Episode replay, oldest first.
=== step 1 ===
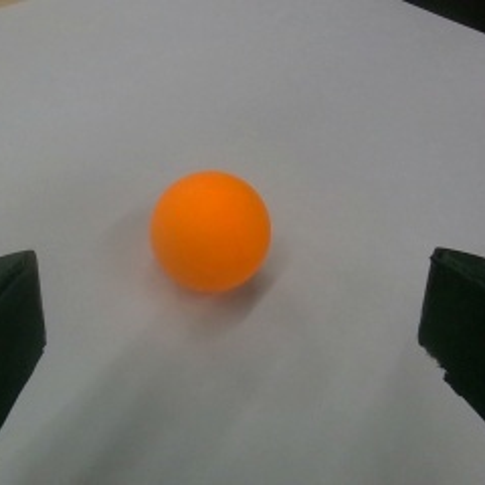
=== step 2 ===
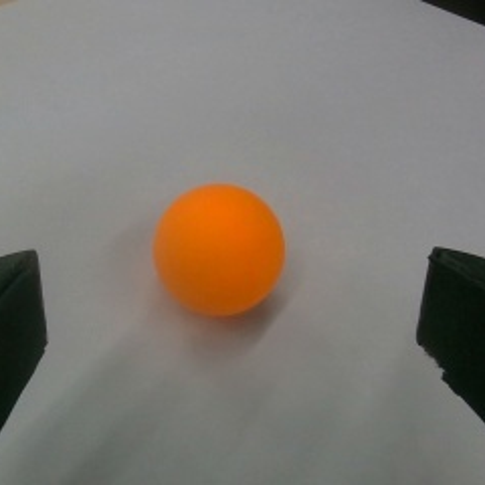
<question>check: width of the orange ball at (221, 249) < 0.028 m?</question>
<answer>no</answer>
